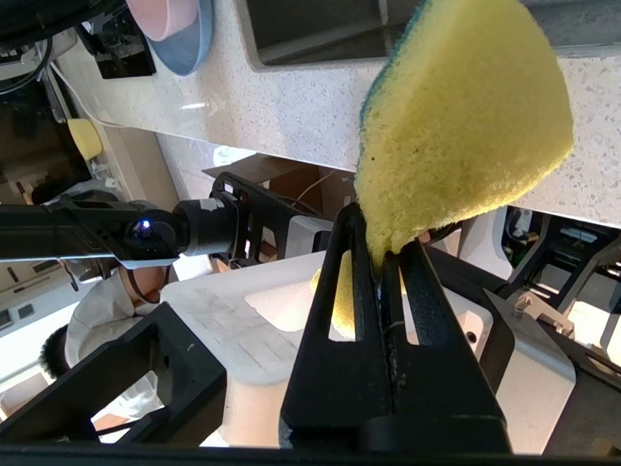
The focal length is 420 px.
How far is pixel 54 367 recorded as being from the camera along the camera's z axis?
1.306m

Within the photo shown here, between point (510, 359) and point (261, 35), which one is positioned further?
point (261, 35)

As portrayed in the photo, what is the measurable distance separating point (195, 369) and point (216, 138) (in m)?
0.425

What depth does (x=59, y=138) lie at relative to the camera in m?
1.298

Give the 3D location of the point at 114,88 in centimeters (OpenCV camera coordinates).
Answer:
(-41.5, -30.5, 90.6)

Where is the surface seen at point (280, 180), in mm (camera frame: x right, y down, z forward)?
(-120, -211, 1682)

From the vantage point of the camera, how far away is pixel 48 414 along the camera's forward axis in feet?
0.905

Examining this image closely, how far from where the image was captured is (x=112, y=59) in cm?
85.4

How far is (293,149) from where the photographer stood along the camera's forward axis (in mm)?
469

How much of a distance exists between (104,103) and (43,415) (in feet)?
3.005

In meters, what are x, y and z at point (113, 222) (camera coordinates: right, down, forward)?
(-0.250, -0.014, 0.545)

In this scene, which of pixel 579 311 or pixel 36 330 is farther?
pixel 36 330

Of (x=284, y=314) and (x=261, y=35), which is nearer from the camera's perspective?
(x=284, y=314)

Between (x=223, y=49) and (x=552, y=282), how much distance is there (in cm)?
78.3

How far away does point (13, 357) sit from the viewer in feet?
10.014

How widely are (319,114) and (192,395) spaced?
0.903ft

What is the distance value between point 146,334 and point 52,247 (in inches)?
11.43

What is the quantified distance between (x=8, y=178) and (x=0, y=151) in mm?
79

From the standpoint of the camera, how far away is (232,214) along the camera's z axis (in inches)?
25.21

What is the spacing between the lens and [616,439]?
0.296 m

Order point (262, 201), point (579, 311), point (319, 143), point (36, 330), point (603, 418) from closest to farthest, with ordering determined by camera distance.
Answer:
1. point (603, 418)
2. point (319, 143)
3. point (262, 201)
4. point (579, 311)
5. point (36, 330)

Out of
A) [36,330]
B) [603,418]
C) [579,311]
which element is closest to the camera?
[603,418]

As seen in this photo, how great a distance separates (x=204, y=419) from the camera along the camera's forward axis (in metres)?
0.251
